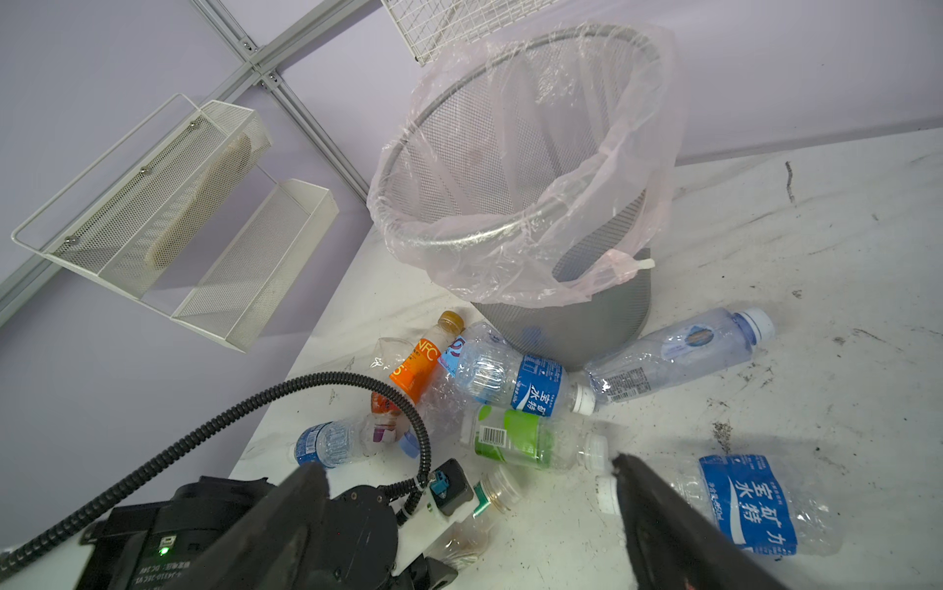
Out of the beige cap at (497, 492) and the bin at (561, 328), the one positioned farther from the gripper's fingertips is the beige cap.
The side of the image the bin at (561, 328) must move toward to reach the crushed blue-labelled bottle at (745, 510) is the right.
In image terms, the vertical direction the bin at (561, 328) must move to reach the crushed blue-labelled bottle at (745, 510) is down.
